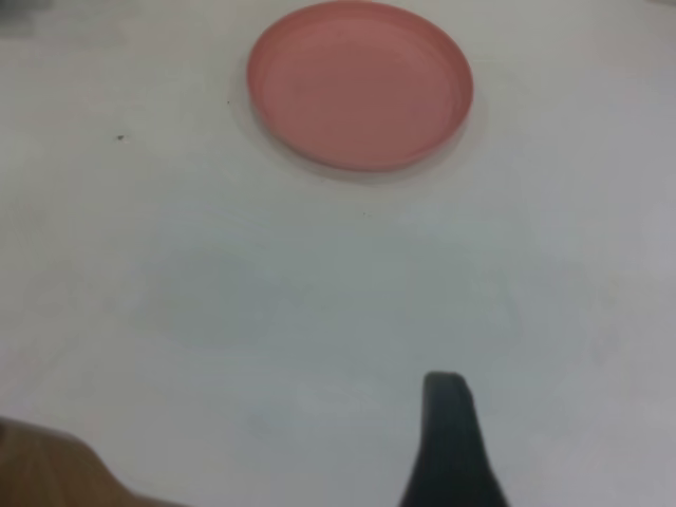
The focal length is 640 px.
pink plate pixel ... <359, 86>
